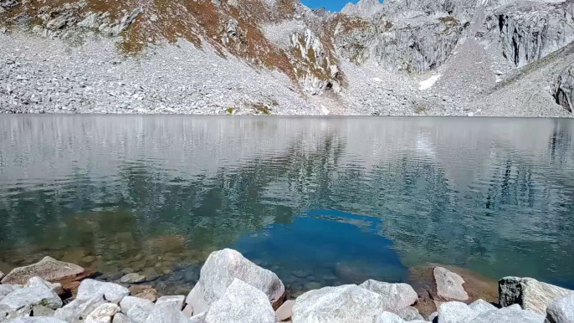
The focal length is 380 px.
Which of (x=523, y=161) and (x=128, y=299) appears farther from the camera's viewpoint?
(x=523, y=161)

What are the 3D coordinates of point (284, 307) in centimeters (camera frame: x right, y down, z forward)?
(-7, 475, 1230)

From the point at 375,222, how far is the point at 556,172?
82.1ft

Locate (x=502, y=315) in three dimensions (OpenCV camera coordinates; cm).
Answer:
(515, 367, 903)

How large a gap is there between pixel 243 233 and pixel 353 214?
23.6 feet

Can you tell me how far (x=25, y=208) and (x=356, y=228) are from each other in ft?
63.2

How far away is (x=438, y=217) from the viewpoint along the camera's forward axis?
73.5 feet

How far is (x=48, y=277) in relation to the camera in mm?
13438

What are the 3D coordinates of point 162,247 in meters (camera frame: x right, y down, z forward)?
(-5.65, 3.90, 17.17)

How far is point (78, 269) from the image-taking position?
47.1ft

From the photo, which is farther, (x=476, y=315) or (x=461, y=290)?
(x=461, y=290)

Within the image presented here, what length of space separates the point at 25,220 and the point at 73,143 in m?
31.0

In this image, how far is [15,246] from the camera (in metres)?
16.9

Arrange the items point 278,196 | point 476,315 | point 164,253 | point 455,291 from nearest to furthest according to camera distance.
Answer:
point 476,315, point 455,291, point 164,253, point 278,196

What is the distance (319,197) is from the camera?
2684cm

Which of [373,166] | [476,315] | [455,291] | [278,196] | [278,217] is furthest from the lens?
[373,166]

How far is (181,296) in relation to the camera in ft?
39.3

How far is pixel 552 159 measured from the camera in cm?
4384

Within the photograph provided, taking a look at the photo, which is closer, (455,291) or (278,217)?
(455,291)

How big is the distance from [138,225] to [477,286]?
16.2 metres

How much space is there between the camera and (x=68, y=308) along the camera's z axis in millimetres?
10953

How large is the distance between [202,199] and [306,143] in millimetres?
33374

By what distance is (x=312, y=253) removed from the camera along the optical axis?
56.4ft
